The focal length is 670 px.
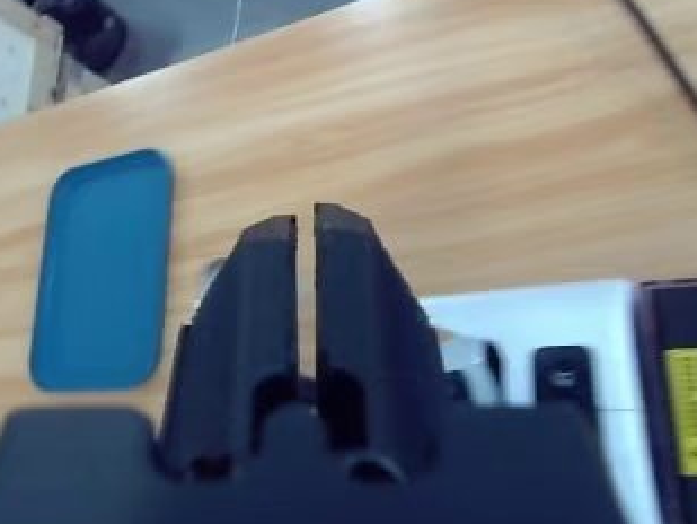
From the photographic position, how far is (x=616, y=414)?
0.217 meters

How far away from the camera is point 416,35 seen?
550 mm

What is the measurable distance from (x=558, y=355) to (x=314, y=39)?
44.3 centimetres

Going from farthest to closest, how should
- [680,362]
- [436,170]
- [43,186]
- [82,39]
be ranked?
[82,39] → [43,186] → [436,170] → [680,362]

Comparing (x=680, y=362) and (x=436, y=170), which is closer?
(x=680, y=362)

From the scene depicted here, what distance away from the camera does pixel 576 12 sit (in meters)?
0.494

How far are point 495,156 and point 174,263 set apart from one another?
0.983 feet

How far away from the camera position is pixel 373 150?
1.780ft

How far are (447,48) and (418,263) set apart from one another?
174mm

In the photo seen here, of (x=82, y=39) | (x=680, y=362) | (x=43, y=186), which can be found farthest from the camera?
(x=82, y=39)

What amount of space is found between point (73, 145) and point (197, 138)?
7.02 inches

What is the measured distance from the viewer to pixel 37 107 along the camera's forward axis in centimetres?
139.2

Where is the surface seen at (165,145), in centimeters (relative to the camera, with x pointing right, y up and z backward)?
(-18.2, 11.6, -65.2)

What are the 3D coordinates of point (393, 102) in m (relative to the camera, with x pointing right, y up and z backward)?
(0.036, 0.129, -0.545)

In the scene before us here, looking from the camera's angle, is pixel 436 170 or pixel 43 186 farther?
pixel 43 186

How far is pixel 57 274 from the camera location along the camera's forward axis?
67.7 cm

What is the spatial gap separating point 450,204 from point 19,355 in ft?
1.555

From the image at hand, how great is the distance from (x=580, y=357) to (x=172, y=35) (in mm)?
1845

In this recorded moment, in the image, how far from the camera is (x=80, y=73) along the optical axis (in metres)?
1.527

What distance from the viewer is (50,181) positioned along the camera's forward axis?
0.718 meters

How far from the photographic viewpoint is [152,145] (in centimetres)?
65.9

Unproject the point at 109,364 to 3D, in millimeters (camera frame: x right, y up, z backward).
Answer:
(-224, -97, -614)
